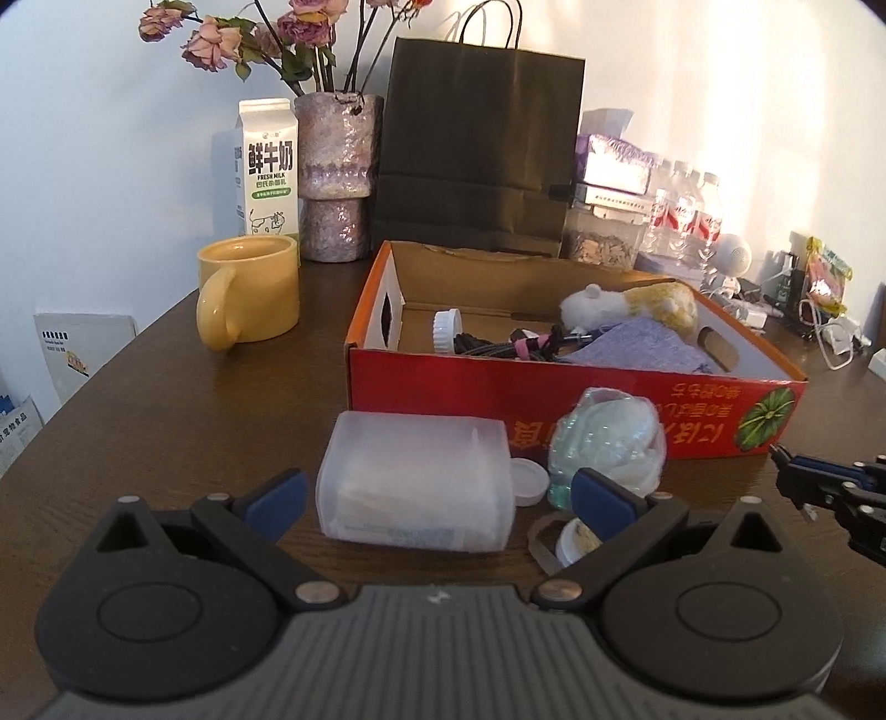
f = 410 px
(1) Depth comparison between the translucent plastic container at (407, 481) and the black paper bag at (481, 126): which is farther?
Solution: the black paper bag
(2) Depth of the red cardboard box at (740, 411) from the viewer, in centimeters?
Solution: 22.4 cm
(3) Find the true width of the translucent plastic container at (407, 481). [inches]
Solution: 3.2 in
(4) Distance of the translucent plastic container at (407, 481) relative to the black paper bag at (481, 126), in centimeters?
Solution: 47.3 cm
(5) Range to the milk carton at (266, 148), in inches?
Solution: 16.5 in
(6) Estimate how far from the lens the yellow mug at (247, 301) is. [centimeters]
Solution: 31.4 cm
